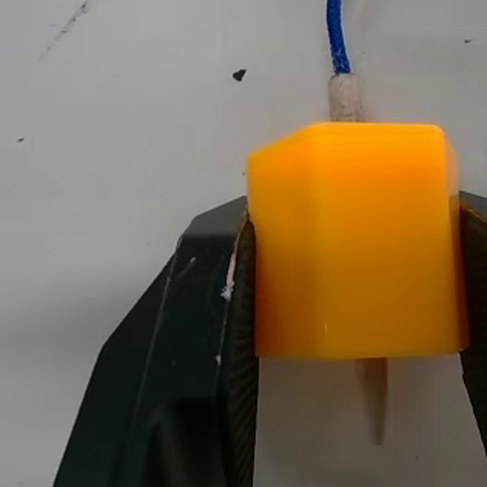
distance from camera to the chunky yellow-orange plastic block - 0.08 metres
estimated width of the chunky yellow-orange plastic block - 0.03 metres
